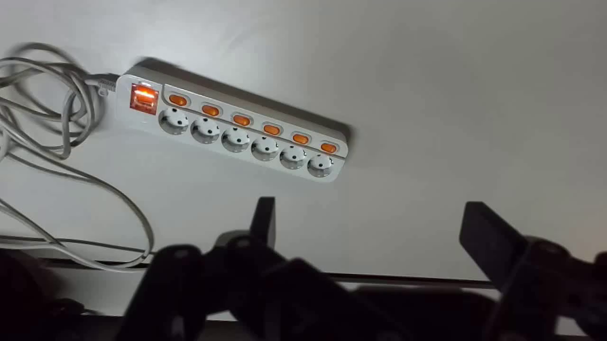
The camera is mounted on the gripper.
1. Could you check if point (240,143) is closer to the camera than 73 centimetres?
yes
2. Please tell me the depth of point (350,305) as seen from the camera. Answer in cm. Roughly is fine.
8
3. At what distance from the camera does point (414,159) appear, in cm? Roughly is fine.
55
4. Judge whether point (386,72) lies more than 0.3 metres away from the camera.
yes
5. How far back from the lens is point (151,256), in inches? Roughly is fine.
25
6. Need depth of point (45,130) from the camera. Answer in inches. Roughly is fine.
20
